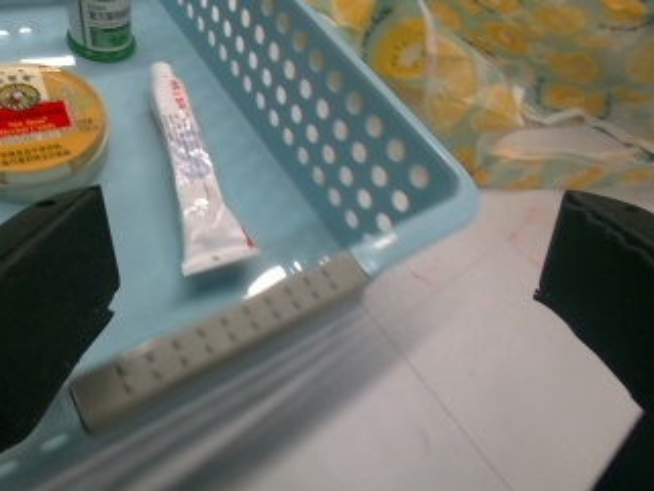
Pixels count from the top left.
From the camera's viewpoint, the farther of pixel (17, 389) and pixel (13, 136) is pixel (13, 136).
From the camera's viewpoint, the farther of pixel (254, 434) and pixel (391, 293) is pixel (391, 293).
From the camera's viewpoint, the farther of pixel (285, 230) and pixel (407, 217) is pixel (285, 230).
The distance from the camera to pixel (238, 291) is 8.0 inches.
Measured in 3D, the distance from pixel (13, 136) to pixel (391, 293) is 7.5 inches.
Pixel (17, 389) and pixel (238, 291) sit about 5.6 inches from each other.
